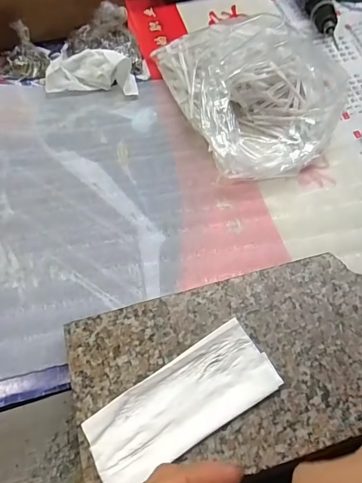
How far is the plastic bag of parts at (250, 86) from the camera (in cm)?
38.8
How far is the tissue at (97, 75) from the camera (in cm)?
41.7
